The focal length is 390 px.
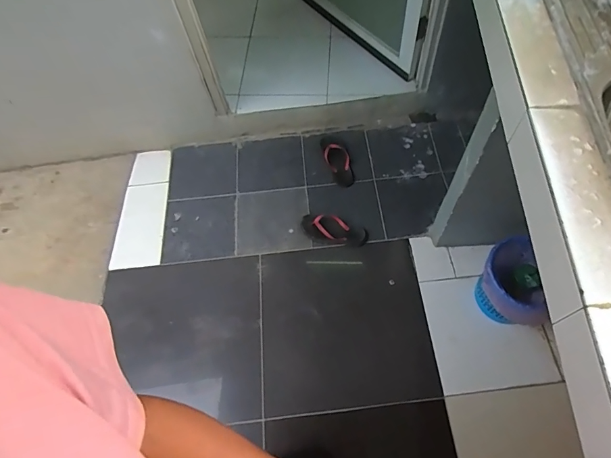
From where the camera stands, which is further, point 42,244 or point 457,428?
point 42,244

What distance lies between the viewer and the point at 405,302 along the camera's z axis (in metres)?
1.431

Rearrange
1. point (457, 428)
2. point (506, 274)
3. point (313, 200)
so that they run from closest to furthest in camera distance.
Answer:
point (457, 428) < point (506, 274) < point (313, 200)

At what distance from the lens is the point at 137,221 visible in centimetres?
167.6

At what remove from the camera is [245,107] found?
5.801ft

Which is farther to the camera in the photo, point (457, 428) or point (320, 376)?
point (320, 376)

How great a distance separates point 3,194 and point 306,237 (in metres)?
1.335

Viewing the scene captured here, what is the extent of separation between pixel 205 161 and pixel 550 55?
4.587 ft

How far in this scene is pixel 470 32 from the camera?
1.425 meters

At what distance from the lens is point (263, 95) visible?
1824 millimetres

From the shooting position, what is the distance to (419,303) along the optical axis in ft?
4.652

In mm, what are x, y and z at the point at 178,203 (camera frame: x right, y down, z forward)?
(-535, -108, 1721)

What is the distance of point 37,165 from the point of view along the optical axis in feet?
6.167

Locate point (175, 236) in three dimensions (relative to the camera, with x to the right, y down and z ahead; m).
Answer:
(-0.528, 0.029, 1.655)

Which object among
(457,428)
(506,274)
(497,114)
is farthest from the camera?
(506,274)

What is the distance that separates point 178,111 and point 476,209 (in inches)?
51.06

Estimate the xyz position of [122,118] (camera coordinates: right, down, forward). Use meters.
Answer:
(-0.784, -0.477, 1.762)

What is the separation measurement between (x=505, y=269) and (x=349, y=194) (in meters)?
0.673

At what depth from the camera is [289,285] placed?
4.970 feet

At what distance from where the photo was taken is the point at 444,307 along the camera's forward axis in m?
1.394

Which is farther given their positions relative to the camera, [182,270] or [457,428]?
[182,270]

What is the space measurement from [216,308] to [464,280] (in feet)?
3.026
